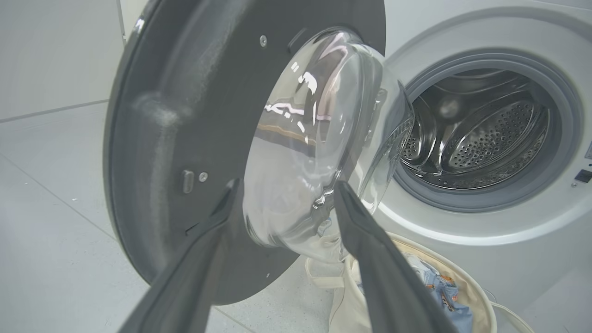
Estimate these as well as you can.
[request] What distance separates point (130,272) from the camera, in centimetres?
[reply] 58.7
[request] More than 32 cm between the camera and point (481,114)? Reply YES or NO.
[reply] YES
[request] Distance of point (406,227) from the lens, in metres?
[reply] 0.571
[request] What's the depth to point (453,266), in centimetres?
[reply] 51.5
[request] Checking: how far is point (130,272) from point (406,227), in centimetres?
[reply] 72.4
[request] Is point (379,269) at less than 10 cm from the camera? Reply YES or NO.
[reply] YES
